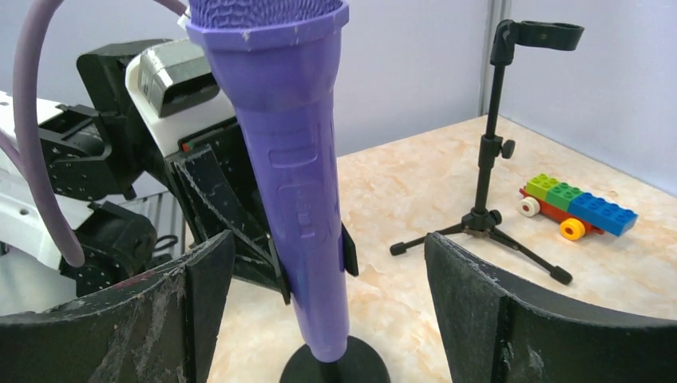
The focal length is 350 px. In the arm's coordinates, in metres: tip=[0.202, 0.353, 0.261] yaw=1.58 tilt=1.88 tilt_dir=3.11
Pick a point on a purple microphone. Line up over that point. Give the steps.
Purple microphone: at (269, 40)
Where the gripper would land: (329, 241)
Gap right in the image: about -0.006 m
Gap up in the image: about -0.015 m (as if seen from straight overhead; perspective puts the point's pixel above the landing spot)
Image right, in the arm's axes = (cos(yaw), sin(yaw)) = (cos(1.58), sin(1.58)) = (-0.009, 1.000)
Image up, in the arm's axes = (-sin(yaw), cos(yaw)) = (-1.000, -0.009)
Move = gap right * image right + gap up * image up = -0.006 * (-0.009, 1.000) + (-0.015) * (-1.000, -0.009) = (0.015, -0.006) m
Goal = tip + move = (0.202, 0.353) + (0.015, -0.006) = (0.217, 0.347) m
Distance to move = sqrt(0.015^2 + (-0.006)^2) = 0.016 m
Lined up before moving (within 0.02 m)? 0.016 < 0.02, so yes
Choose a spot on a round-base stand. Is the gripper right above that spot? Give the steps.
Round-base stand: at (358, 367)
Where the gripper would land: (329, 241)
Gap right in the image: about 0.001 m
Gap up in the image: about 0.081 m (as if seen from straight overhead; perspective puts the point's pixel below the landing spot)
Image right, in the arm's axes = (cos(yaw), sin(yaw)) = (cos(1.58), sin(1.58)) = (-0.009, 1.000)
Image up, in the arm's axes = (-sin(yaw), cos(yaw)) = (-1.000, -0.009)
Move = gap right * image right + gap up * image up = 0.001 * (-0.009, 1.000) + 0.081 * (-1.000, -0.009) = (-0.081, 0.000) m
Goal = tip + move = (0.202, 0.353) + (-0.081, 0.000) = (0.121, 0.353) m
Distance to move = sqrt((-0.081)^2 + 0.000^2) = 0.081 m
Lined up (within 0.02 m)? 0.081 >= 0.02, so no
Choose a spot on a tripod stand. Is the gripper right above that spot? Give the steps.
Tripod stand: at (529, 33)
Where the gripper would land: (329, 241)
Gap right in the image: about 0.192 m
Gap up in the image: about 0.238 m
Image right, in the arm's axes = (cos(yaw), sin(yaw)) = (cos(1.58), sin(1.58)) = (-0.009, 1.000)
Image up, in the arm's axes = (-sin(yaw), cos(yaw)) = (-1.000, -0.009)
Move = gap right * image right + gap up * image up = 0.192 * (-0.009, 1.000) + 0.238 * (-1.000, -0.009) = (-0.240, 0.190) m
Goal = tip + move = (0.202, 0.353) + (-0.240, 0.190) = (-0.038, 0.543) m
Distance to move = sqrt((-0.240)^2 + 0.190^2) = 0.306 m
Lined up (within 0.02 m)? 0.306 >= 0.02, so no
